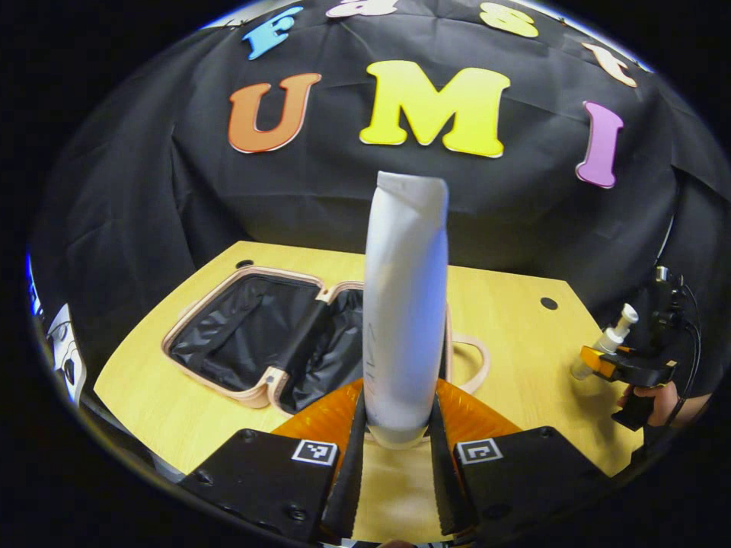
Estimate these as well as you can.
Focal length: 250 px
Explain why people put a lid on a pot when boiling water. A lid traps heat and steam, so the water boils faster.
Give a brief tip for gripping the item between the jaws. Hold it gently to avoid squeezing it
Which is the more faraway one, the surface at (269, 299) or the surface at (507, 286)? The surface at (507, 286)
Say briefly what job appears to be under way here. Packing toiletries into a small case
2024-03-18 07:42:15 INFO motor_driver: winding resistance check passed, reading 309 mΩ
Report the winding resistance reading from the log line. 309 mΩ
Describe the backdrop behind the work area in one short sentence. A black cloth hangs behind it, decorated with large colourful letters.
